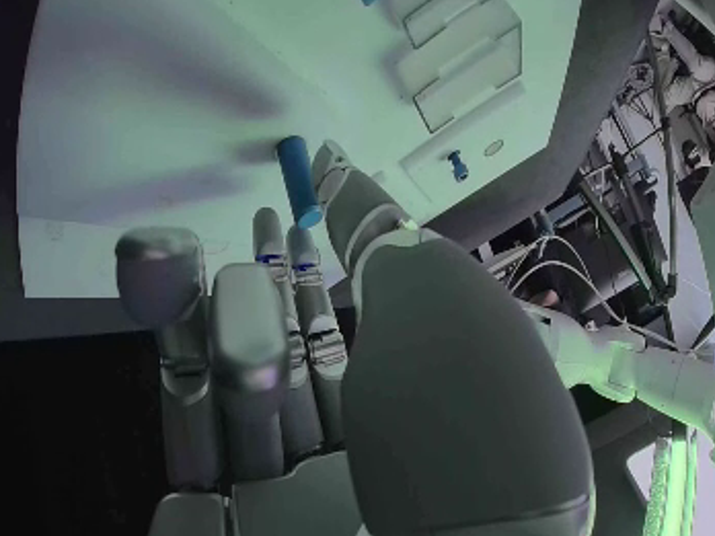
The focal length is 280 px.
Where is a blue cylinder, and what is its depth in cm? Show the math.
Pixel: (292, 152)
Edges: (288, 137), (310, 227)
Apparent size = sqrt((310 - 288)^2 + (227 - 137)^2) = 93 px
Actual size: about 4.4 cm
Distance = focal length * actual size / apparent size = 280 * 4.4 / 93 = 13.2 cm
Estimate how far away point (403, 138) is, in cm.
19.0
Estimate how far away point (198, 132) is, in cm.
11.0
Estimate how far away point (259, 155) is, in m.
0.144
